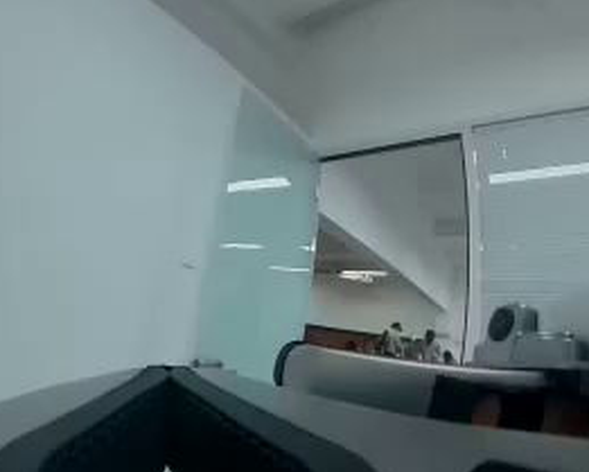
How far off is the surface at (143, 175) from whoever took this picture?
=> The range from the camera to the surface at (143, 175) is 121.5 cm.
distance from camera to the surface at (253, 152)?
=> The surface at (253, 152) is at a depth of 169.5 cm.
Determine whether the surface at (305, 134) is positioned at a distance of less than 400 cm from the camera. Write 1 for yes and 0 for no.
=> 1
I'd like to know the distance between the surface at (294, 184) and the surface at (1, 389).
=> distance from the surface at (294, 184) to the surface at (1, 389) is roughly 171.9 cm
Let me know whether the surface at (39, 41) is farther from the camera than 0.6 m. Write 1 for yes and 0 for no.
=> 1
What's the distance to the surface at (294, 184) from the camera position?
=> The surface at (294, 184) lies at roughly 199.9 cm from the camera.
